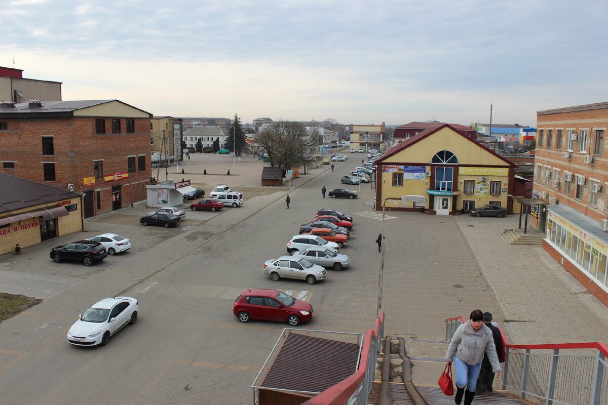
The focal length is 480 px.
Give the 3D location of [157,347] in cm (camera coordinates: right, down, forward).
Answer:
(-510, 504, 1658)

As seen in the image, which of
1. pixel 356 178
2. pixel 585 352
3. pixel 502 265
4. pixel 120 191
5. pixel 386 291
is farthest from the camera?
pixel 356 178

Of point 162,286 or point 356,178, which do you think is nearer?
point 162,286

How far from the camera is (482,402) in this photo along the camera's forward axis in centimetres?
793

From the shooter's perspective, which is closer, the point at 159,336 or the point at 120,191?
the point at 159,336

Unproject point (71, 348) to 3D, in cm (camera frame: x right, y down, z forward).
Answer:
(-807, 507, 1653)

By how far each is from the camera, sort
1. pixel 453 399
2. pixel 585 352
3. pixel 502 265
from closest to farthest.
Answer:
1. pixel 453 399
2. pixel 585 352
3. pixel 502 265

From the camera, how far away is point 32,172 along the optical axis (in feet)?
122

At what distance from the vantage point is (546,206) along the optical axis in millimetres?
31234

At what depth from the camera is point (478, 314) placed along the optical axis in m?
6.89

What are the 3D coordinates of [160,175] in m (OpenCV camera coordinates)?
(-22.22, -4.13, 74.06)

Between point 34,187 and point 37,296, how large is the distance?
45.8 feet

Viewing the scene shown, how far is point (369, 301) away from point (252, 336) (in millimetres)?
5981

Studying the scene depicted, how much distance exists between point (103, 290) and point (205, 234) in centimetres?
1233

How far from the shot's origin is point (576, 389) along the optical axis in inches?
317

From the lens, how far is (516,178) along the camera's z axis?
43.7 m

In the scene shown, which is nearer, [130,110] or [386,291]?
[386,291]

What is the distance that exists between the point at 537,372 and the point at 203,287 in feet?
54.4

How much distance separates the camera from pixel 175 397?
1337 cm

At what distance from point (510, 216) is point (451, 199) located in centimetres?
521

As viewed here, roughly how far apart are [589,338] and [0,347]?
68.7 ft

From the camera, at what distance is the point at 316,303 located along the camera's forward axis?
69.1 ft

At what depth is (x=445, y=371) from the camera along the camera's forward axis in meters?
7.93
